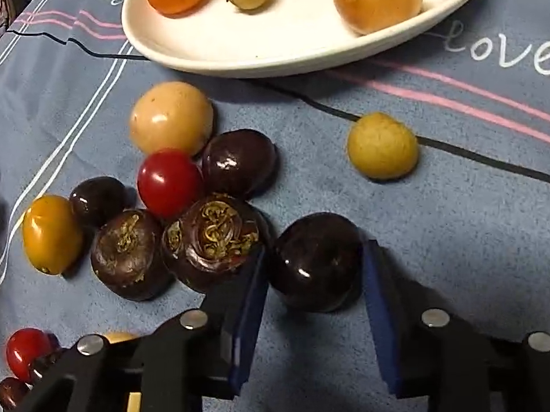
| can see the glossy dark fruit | Yes |
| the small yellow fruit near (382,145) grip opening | 30 mm |
